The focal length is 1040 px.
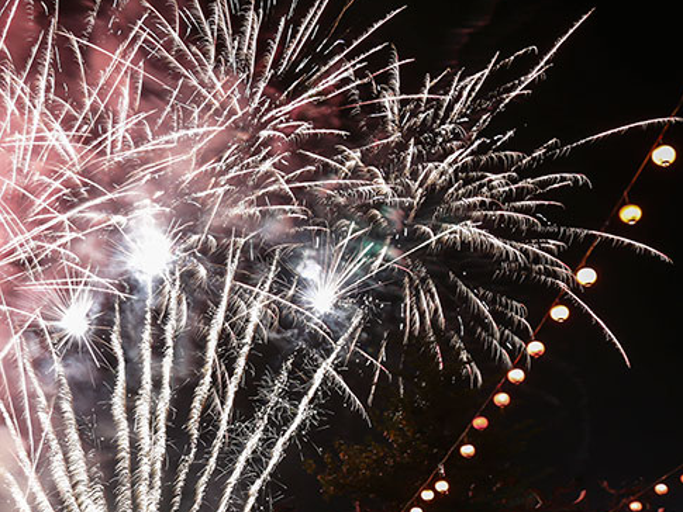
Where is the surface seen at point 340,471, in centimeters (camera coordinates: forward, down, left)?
(3388, 712, 5)

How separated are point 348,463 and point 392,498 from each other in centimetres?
193

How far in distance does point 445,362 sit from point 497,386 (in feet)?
50.1

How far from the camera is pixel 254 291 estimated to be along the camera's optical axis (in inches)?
903

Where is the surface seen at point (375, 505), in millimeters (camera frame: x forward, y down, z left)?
(33803, 8199, -1102)

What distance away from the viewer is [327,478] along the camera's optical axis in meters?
34.2

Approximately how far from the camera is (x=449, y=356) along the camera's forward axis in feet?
112

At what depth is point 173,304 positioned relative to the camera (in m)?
22.7

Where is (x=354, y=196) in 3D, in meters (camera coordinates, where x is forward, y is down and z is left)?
(21.41, -1.20, -0.23)

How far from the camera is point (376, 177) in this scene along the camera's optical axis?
69.6ft

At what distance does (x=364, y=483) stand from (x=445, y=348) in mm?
5113

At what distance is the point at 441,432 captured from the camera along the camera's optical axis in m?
33.2

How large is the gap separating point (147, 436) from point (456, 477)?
35.5 feet

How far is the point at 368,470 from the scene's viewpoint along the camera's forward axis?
109 ft

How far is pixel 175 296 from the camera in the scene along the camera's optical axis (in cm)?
2268

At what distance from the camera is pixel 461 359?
111ft
